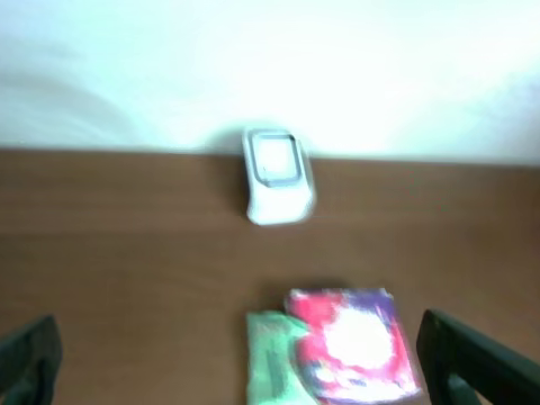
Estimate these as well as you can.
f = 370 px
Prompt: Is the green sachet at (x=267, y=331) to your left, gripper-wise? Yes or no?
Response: no

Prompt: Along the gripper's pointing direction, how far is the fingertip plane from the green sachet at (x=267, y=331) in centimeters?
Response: Still 25.2 cm.

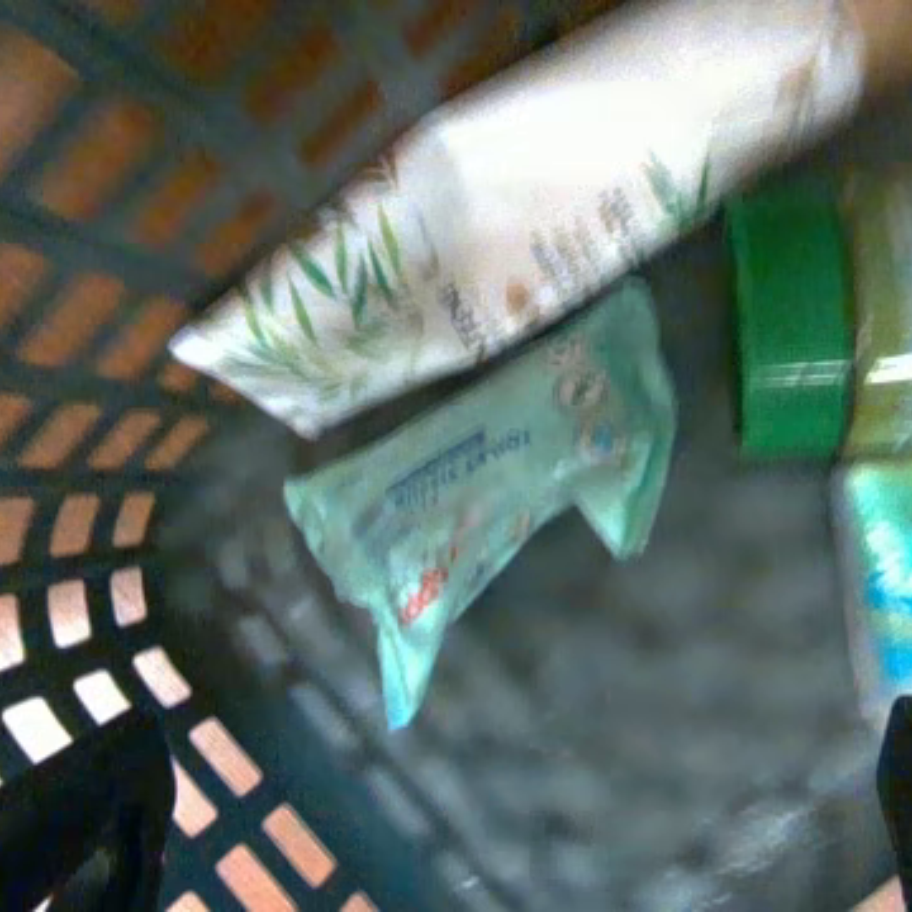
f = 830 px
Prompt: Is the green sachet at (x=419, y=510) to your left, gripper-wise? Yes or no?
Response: yes

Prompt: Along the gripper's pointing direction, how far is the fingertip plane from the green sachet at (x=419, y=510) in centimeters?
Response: Still 11.9 cm.

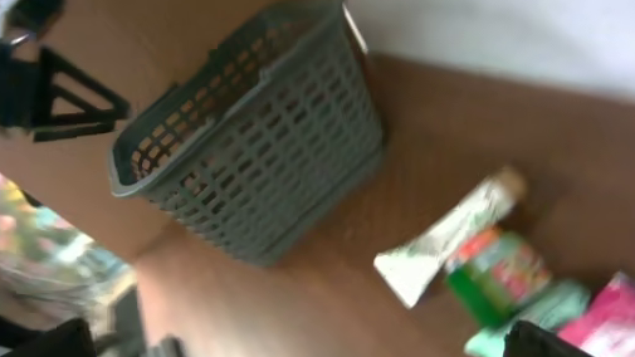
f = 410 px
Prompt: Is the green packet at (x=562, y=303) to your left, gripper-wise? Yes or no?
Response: no

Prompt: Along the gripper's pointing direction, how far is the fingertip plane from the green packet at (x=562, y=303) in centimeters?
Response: Still 23.2 cm.

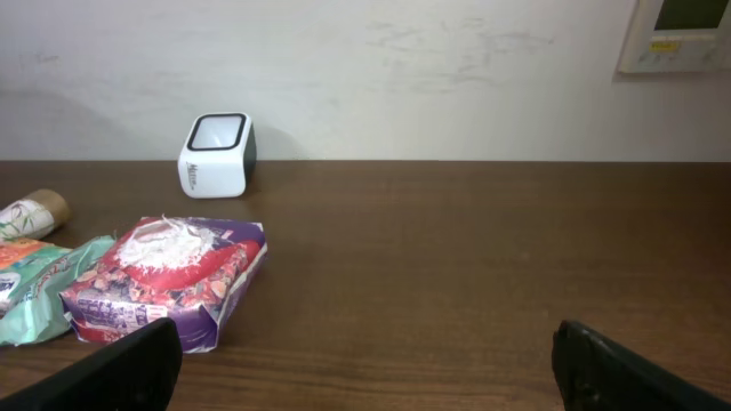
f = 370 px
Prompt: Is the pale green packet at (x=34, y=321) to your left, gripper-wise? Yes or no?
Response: yes

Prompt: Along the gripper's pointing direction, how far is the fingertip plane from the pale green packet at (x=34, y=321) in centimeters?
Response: Still 14.6 cm.

